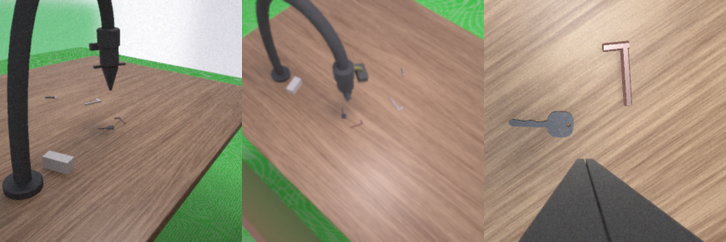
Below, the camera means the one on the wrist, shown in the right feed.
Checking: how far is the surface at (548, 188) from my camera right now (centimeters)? ~27.4cm
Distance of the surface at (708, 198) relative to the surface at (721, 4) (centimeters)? ~18.1cm
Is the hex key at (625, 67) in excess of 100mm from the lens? yes
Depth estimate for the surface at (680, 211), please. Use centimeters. ~31.0cm
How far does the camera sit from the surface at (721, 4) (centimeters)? ~26.1cm
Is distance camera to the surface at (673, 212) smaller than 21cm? no
